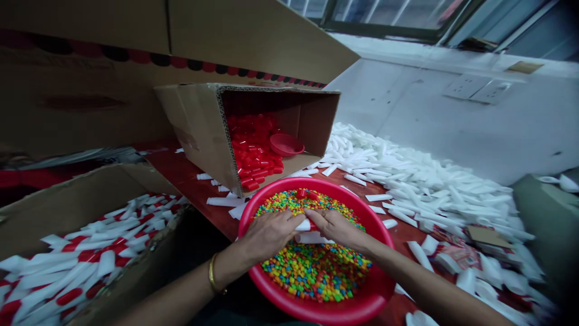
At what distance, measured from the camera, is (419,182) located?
63.4cm

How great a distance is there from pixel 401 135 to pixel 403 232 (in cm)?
65.4

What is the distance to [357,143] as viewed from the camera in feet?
2.670

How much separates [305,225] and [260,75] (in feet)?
2.051

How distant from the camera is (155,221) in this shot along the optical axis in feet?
1.948

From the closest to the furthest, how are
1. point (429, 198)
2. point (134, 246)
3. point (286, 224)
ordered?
1. point (286, 224)
2. point (134, 246)
3. point (429, 198)

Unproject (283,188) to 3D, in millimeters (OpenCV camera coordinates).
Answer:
(3, 100, 412)

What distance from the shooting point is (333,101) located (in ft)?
1.446

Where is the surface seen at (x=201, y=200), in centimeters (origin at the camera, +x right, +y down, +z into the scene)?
(-23.3, 14.4, 40.4)

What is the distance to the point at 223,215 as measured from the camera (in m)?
0.386

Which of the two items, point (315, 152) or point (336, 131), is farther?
point (336, 131)

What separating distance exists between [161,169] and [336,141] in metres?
0.798

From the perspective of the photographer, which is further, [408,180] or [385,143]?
[385,143]

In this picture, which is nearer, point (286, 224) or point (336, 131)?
point (286, 224)

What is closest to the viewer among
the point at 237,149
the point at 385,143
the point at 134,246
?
the point at 237,149

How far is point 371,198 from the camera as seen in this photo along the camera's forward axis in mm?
573

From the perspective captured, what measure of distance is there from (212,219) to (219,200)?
62 mm

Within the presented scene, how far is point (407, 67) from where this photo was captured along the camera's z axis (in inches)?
23.71

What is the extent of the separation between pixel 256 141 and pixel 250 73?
0.979 feet

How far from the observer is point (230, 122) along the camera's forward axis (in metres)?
0.515

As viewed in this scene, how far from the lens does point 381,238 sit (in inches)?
12.85

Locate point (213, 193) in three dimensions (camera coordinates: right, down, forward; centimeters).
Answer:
(-20.8, 12.4, 42.7)

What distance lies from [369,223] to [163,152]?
772 millimetres
